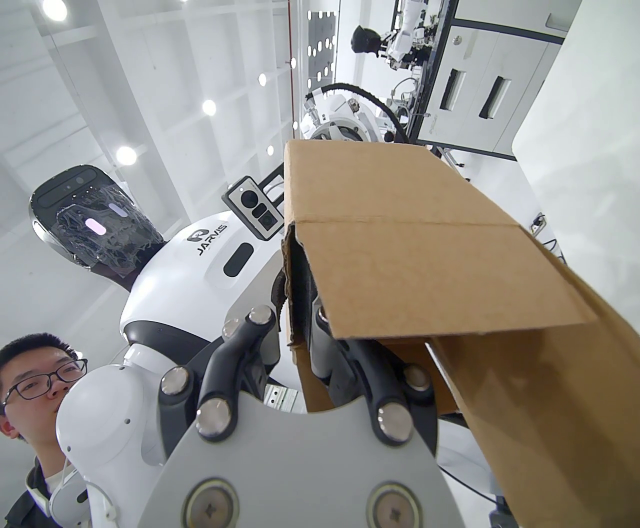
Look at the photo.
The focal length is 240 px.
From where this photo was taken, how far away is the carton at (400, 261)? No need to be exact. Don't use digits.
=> Eight centimetres.
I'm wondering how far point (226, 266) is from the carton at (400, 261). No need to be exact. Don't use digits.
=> Thirty-two centimetres.
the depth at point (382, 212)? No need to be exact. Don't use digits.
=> Nine centimetres.
